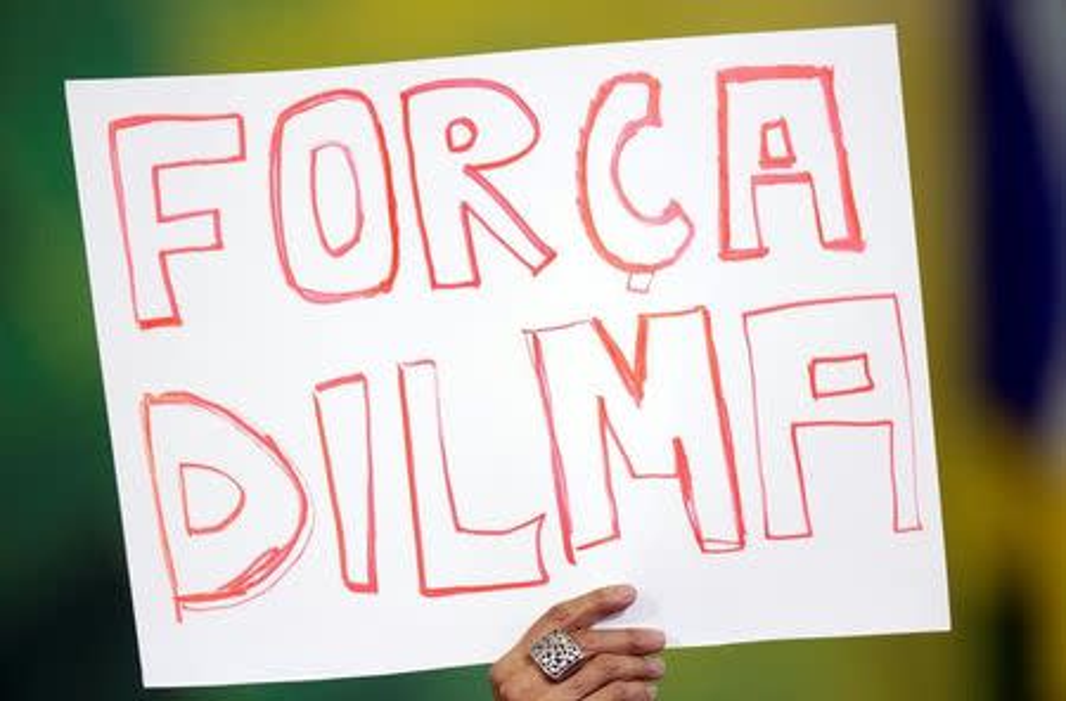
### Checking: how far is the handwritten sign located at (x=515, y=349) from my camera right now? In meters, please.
The camera sees the handwritten sign located at (x=515, y=349) at a depth of 1.42 m.

